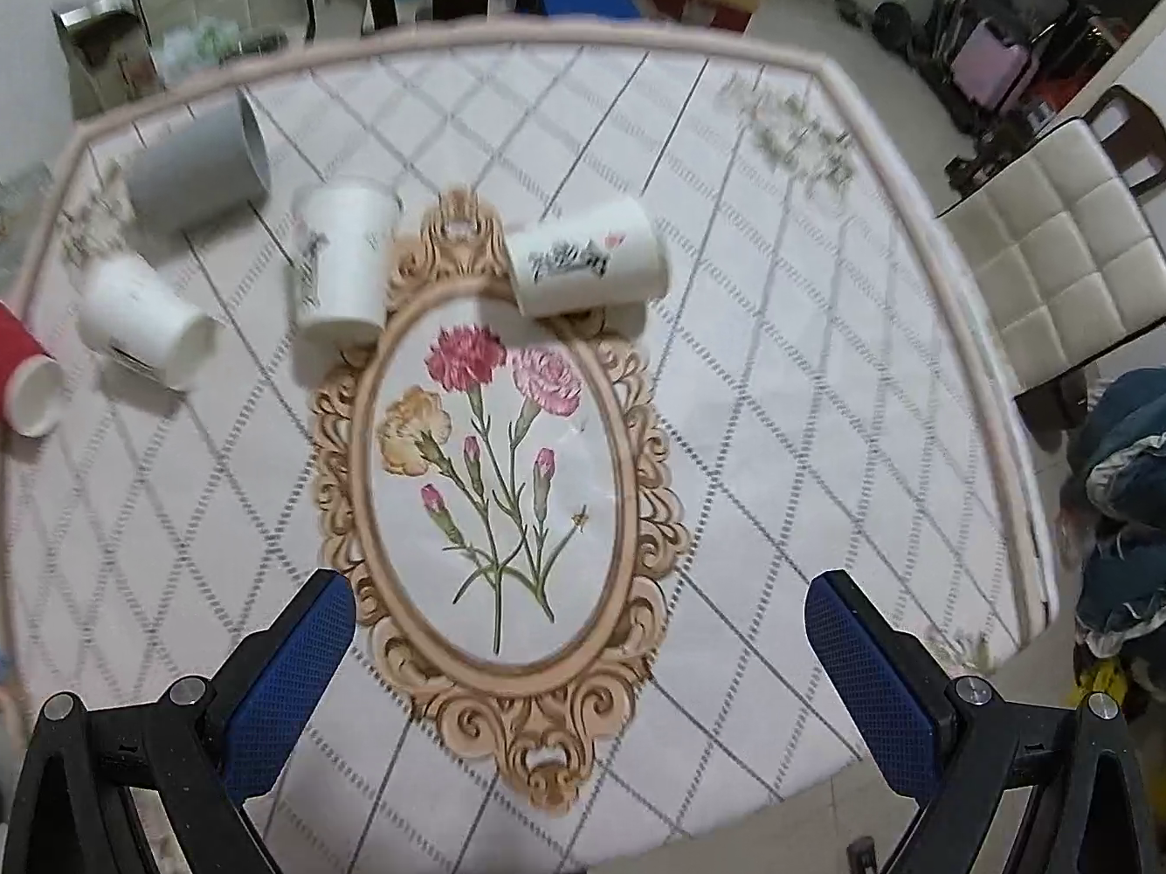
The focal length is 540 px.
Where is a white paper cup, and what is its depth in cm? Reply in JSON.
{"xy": [606, 254], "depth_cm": 29.8}
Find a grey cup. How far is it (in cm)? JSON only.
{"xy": [208, 168], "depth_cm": 27.5}
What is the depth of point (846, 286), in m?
0.40
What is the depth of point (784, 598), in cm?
31.5
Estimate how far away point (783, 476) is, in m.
0.34
